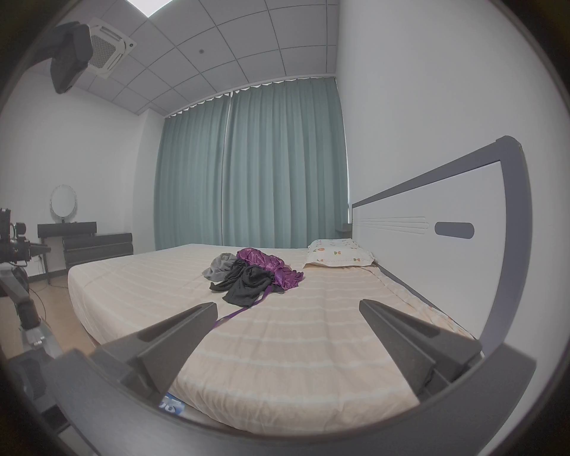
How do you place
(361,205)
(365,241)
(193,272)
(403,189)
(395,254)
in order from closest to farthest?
1. (403,189)
2. (395,254)
3. (193,272)
4. (365,241)
5. (361,205)

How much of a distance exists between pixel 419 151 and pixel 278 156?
1.72 metres

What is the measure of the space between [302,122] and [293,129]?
161 millimetres

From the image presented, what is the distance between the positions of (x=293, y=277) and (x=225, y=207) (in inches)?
66.75

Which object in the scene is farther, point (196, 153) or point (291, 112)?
point (196, 153)

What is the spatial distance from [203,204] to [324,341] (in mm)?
2349

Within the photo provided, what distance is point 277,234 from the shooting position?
1952 millimetres

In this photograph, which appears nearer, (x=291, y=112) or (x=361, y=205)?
(x=361, y=205)

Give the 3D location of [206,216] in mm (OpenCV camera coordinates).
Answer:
(-1170, -180, 2144)

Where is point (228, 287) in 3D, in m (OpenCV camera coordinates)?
(-0.240, 0.251, 0.608)

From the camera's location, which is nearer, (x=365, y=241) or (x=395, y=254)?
(x=395, y=254)

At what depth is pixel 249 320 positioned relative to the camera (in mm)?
406

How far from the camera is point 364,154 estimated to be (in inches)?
41.81

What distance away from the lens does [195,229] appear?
219.5cm

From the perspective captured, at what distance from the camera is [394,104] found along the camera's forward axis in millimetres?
503

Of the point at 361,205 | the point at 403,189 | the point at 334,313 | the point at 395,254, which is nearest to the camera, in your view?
the point at 334,313

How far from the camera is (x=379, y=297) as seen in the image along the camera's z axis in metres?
0.50

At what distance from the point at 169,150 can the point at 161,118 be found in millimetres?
872

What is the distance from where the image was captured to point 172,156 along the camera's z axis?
224.3 centimetres

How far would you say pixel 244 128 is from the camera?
196.4cm

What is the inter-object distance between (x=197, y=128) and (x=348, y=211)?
2.75 meters

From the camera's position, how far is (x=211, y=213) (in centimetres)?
212.2

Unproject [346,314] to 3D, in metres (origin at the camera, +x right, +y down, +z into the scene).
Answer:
(0.192, 0.267, 0.423)
